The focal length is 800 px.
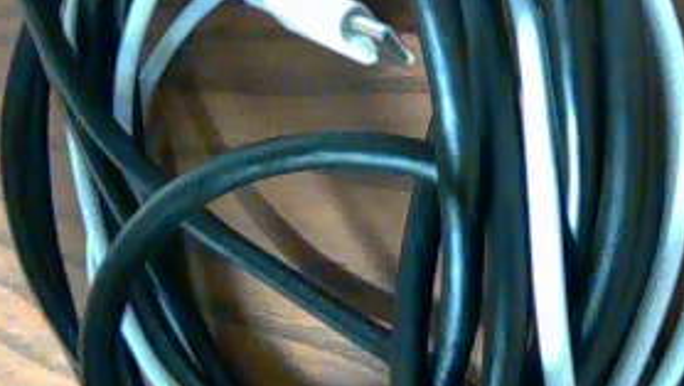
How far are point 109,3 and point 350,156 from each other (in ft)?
0.196

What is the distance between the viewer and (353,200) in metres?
0.124

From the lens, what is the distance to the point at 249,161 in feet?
0.336

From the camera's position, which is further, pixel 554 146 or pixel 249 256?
pixel 249 256

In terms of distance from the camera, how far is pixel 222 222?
132 mm

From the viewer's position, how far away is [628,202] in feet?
0.267

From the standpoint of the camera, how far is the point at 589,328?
0.273 feet

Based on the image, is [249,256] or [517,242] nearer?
[517,242]

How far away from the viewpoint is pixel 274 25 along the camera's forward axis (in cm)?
12.9

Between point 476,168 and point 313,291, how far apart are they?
0.046m

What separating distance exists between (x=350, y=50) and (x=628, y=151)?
0.145ft

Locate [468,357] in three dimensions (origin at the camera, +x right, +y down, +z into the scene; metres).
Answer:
(0.015, 0.019, 0.090)

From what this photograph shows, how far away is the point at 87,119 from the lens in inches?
5.15

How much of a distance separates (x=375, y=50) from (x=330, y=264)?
3.6 centimetres

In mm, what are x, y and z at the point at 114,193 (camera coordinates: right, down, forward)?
(-37, 0, 138)

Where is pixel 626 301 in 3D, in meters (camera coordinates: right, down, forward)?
(0.030, 0.011, 0.082)

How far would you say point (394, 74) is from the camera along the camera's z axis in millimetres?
116

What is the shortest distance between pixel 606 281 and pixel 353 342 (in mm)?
55

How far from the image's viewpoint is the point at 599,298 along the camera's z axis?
0.082 meters
